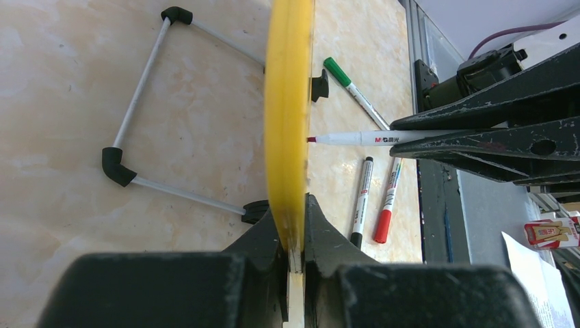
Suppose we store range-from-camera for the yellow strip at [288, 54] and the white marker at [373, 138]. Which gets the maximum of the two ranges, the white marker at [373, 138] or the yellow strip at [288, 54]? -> the white marker
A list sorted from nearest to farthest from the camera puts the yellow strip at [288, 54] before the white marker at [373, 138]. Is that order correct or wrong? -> correct
